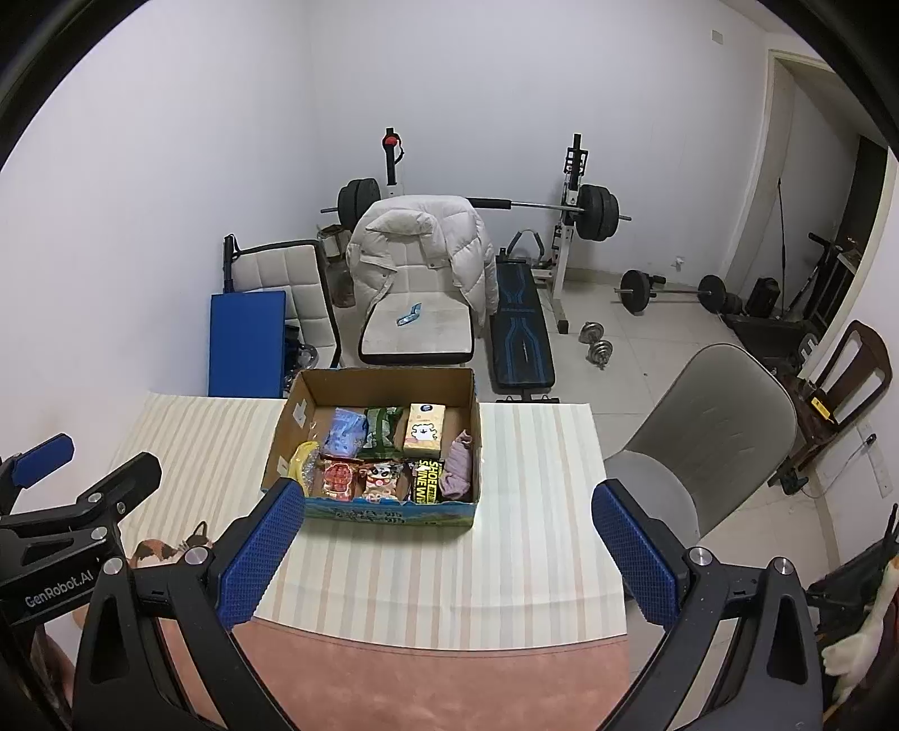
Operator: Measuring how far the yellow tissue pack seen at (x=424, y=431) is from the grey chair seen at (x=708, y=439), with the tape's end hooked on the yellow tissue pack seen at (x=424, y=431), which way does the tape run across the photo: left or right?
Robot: Right
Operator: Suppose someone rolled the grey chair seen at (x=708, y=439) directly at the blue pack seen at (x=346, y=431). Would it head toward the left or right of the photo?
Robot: Left
